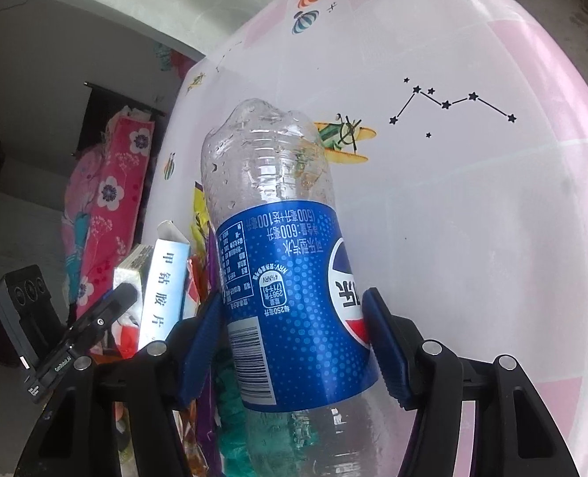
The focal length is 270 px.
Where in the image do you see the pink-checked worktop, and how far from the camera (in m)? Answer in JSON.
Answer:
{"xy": [488, 225], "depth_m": 0.102}

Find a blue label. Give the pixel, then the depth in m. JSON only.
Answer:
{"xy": [290, 292], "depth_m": 0.099}

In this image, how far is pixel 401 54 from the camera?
15.1 cm

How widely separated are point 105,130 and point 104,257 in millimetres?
1220

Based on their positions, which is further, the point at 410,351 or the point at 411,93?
the point at 411,93

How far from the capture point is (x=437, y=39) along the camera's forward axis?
0.427ft

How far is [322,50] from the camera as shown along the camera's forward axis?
0.21 meters

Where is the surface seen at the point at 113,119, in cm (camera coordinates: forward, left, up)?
(174.2, 152.8, 98.3)

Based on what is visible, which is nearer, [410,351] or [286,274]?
[410,351]

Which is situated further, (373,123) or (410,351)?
(373,123)

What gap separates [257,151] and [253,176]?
14mm

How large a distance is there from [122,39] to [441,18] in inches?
74.46

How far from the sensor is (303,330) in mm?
95

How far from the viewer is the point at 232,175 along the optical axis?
122mm

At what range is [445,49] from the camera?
12.6 cm

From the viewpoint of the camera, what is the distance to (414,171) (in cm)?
13.4

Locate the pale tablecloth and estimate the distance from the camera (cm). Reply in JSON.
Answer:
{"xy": [488, 247], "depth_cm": 10.0}

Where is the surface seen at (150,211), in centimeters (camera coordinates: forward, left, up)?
(43.5, 25.6, 4.6)

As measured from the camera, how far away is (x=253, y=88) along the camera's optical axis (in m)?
0.29

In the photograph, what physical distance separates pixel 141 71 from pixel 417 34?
2.01 m
